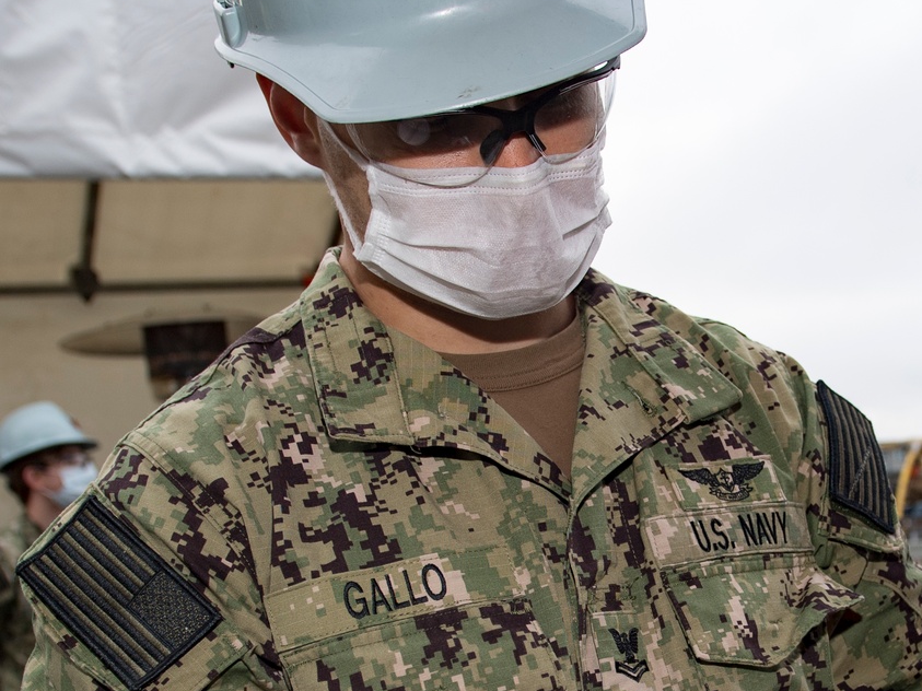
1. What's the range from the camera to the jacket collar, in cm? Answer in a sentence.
It's 118.7 cm away.
